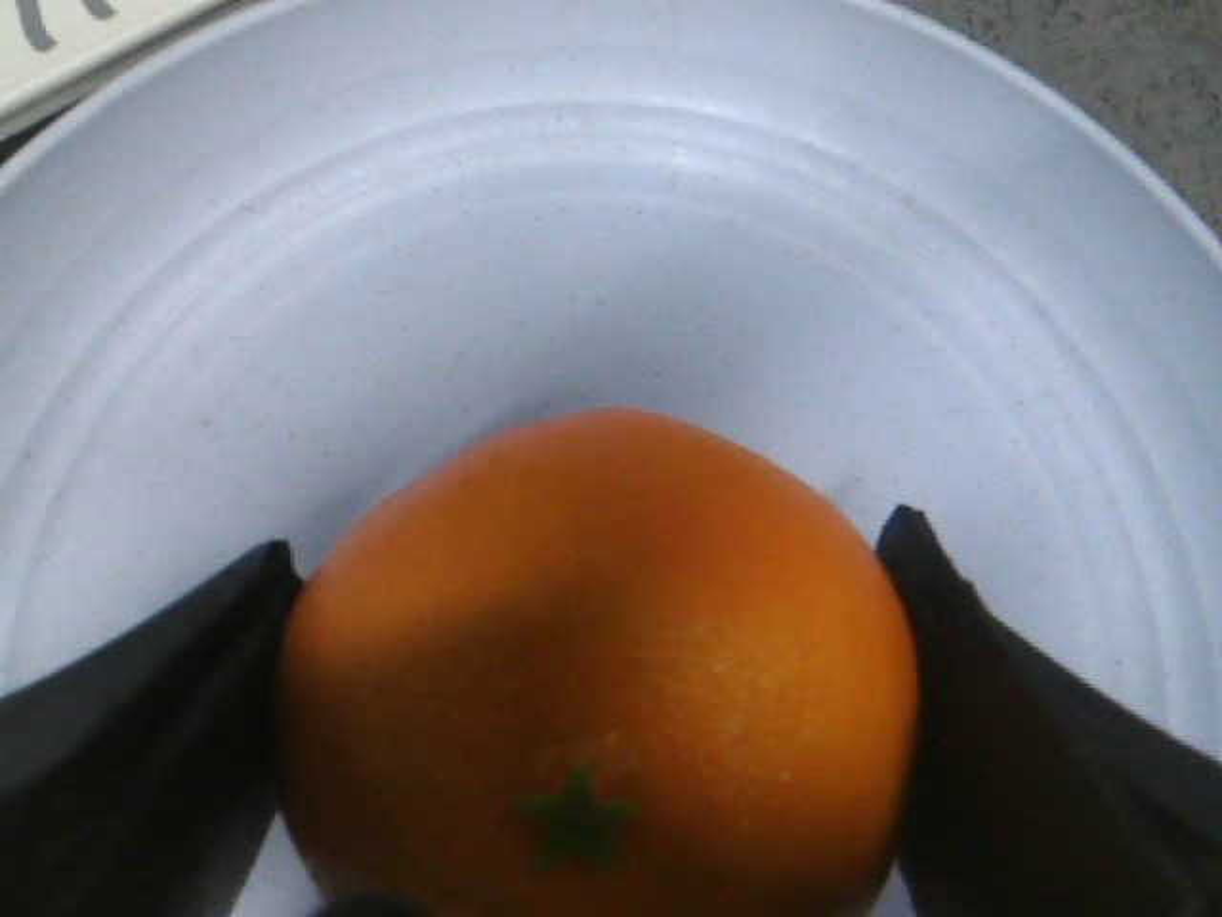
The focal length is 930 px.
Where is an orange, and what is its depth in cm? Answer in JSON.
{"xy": [600, 669], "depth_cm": 8.2}
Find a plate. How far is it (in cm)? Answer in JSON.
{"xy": [354, 237], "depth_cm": 16.6}
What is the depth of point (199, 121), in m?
0.150
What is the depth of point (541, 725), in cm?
8.0
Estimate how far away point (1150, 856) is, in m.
0.065
